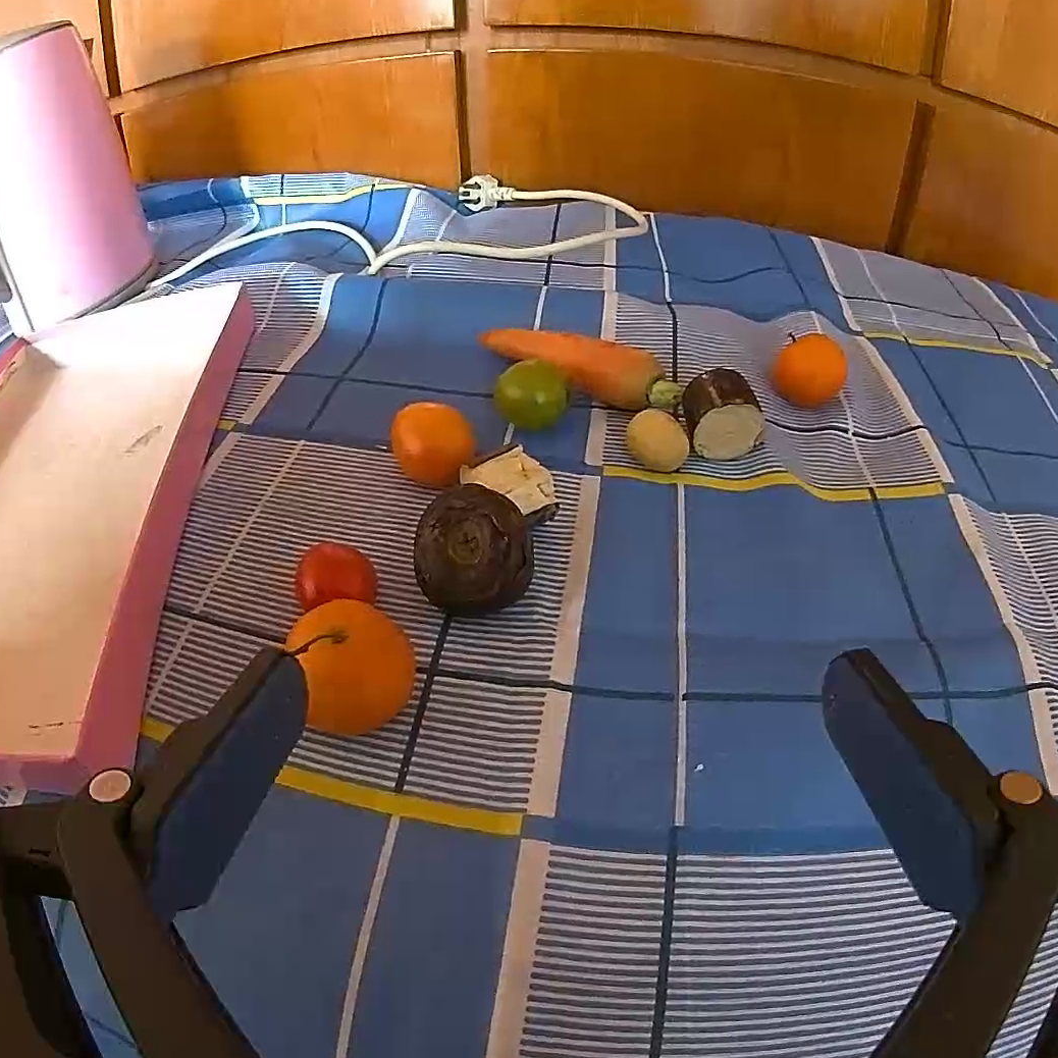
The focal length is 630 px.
**Relative to where the red fruit located at column 330, row 571 is in the frame, is the blue checked cloth located at column 607, row 851 up or down?**
Down.

**Which way does the blue checked cloth located at column 607, row 851 need to move relative to the camera to reach the pink kettle, farther or closer?**
Farther.

**Relative to the green fruit located at column 528, row 391, where is the blue checked cloth located at column 607, row 851 along the camera's left/right, up/down and forward/back axes?**
2.8 cm right / 13.8 cm down / 13.3 cm back.

**Toward the pink kettle, does the red fruit located at column 330, row 571 need to move up or down in the image?**
Up.

**Horizontal direction for moving the red fruit located at column 330, row 571 to the pink kettle? (left/right)**
Left.

